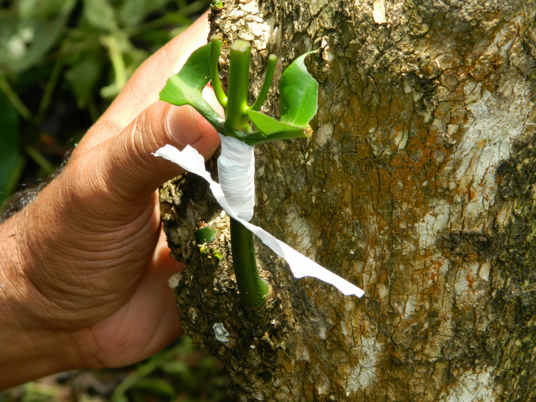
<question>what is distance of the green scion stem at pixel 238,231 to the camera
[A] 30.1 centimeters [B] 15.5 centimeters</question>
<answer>[A]</answer>
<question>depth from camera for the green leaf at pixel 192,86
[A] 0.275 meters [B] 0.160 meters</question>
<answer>[A]</answer>
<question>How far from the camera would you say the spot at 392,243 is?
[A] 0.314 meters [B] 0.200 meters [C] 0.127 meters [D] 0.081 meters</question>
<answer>[A]</answer>
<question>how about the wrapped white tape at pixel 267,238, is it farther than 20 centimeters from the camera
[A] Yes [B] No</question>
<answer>[A]</answer>
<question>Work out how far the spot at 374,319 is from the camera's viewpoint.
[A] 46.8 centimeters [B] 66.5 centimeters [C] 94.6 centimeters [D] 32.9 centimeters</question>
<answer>[D]</answer>
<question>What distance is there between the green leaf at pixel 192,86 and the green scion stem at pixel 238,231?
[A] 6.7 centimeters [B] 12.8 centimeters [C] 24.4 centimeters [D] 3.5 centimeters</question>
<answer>[A]</answer>
